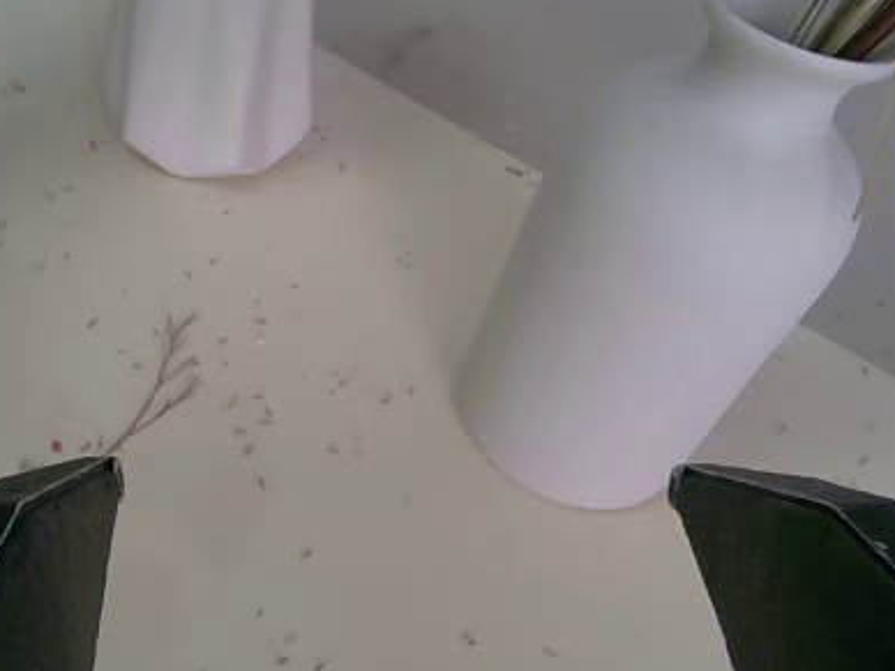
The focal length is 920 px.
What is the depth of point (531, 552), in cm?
25.6
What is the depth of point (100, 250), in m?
0.300
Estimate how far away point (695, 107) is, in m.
0.198
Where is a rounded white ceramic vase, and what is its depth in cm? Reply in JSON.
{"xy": [690, 227], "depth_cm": 20.2}
